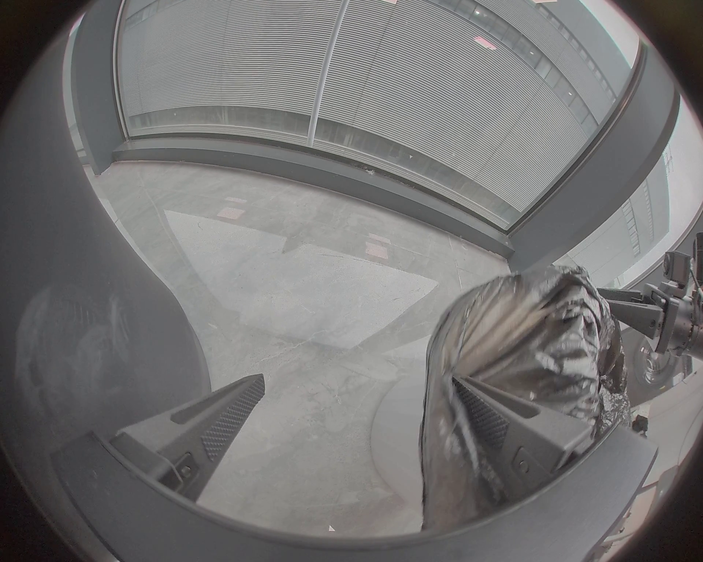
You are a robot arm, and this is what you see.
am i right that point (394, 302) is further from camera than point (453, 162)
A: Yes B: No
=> B
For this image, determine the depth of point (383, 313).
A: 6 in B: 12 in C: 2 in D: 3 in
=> B
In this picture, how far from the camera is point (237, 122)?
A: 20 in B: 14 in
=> B
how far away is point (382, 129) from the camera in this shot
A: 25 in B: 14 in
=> B
